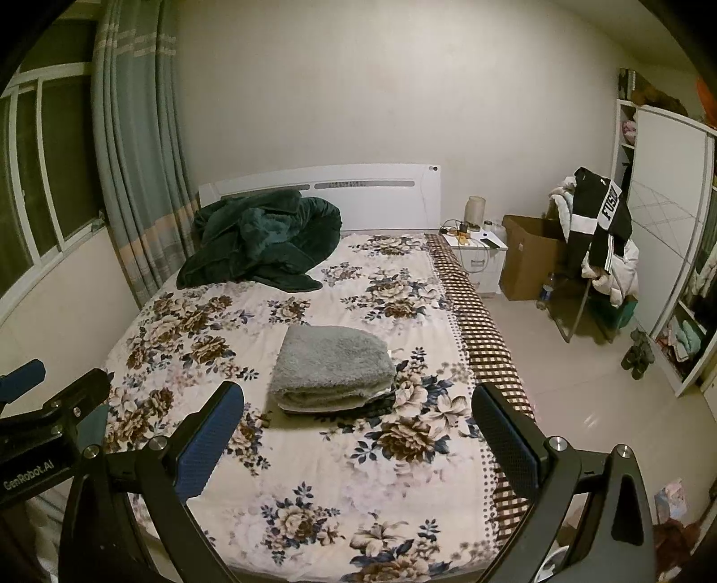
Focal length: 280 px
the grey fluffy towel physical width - 0.3 m
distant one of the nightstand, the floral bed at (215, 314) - The nightstand
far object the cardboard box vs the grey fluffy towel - The cardboard box
